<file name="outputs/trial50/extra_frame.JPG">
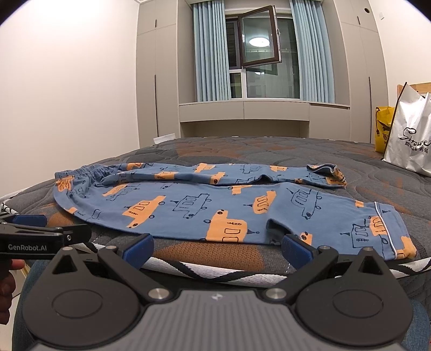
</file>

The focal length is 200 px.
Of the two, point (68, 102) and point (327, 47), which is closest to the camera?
Point (68, 102).

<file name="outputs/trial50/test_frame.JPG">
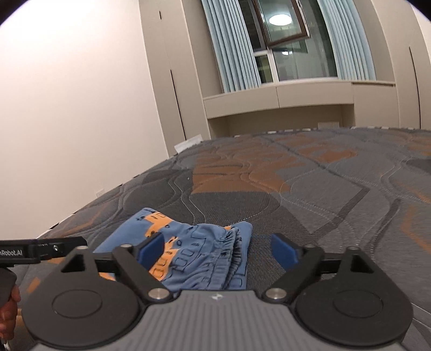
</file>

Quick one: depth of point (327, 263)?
Roughly 0.08 m.

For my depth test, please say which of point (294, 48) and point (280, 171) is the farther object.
Point (294, 48).

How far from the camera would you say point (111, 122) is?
Roughly 1.51 m.

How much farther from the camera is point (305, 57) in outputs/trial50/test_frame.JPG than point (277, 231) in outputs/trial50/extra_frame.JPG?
1.69 m.

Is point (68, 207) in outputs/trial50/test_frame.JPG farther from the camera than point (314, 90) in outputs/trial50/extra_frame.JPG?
Nope.

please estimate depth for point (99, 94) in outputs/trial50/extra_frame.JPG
Roughly 1.55 m.

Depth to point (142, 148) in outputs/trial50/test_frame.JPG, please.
Roughly 1.84 m.

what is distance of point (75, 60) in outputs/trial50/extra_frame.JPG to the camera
Roughly 1.15 m.

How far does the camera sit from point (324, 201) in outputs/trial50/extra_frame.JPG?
Roughly 0.27 m.

